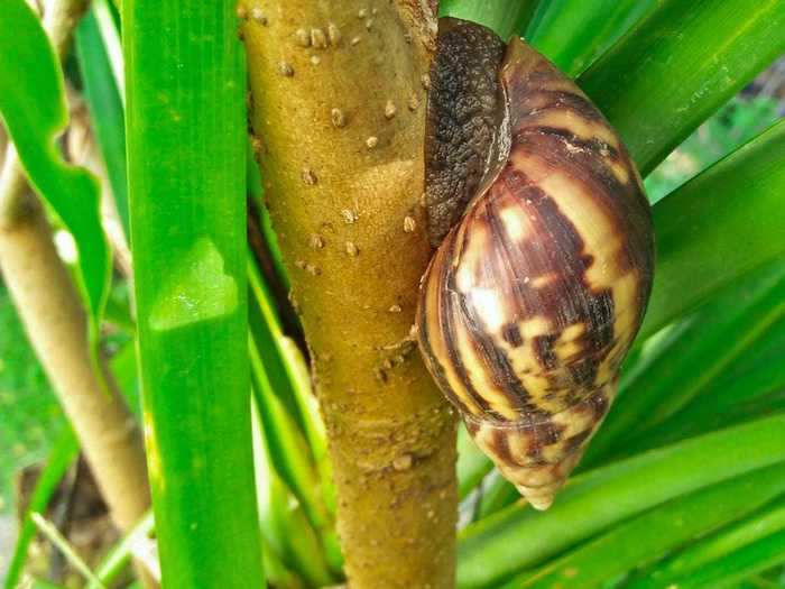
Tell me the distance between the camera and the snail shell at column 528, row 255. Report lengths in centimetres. 21 cm.
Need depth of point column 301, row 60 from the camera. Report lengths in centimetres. 19 cm.
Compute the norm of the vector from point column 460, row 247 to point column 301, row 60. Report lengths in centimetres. 4 cm.
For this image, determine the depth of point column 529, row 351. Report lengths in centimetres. 21 cm.
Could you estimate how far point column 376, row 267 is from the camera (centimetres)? 21 cm.
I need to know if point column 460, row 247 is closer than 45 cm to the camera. Yes.
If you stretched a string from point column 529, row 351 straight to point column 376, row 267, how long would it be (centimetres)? 3 cm.
